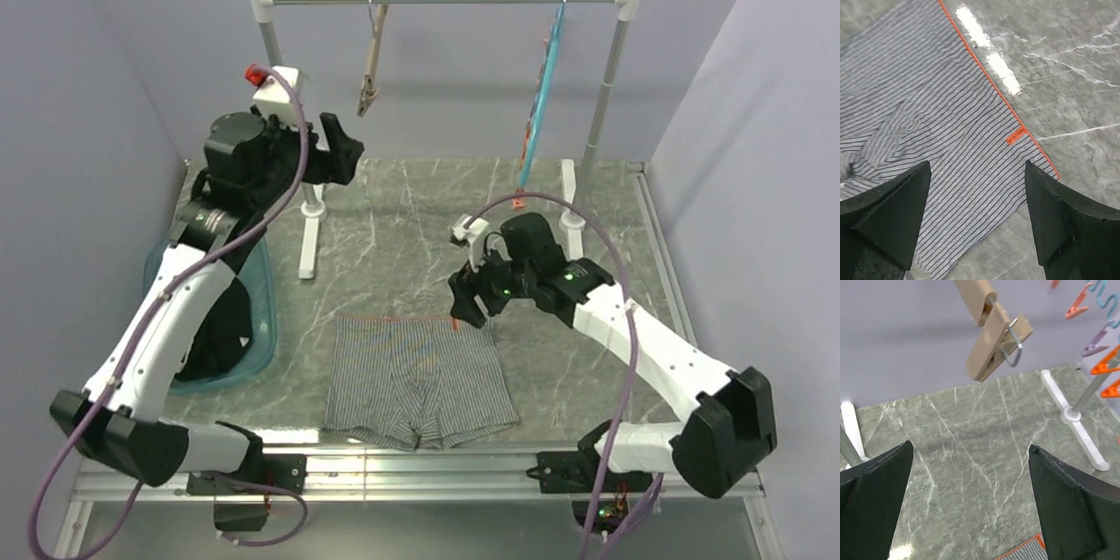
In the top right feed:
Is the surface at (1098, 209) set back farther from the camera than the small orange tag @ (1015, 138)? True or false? false
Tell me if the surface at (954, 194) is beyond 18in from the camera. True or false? false
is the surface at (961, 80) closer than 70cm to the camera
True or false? true
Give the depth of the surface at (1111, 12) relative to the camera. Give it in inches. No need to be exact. 11in
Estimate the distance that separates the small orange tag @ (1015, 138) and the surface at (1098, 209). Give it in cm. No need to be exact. 23cm
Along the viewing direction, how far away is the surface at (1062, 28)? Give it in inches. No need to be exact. 11in
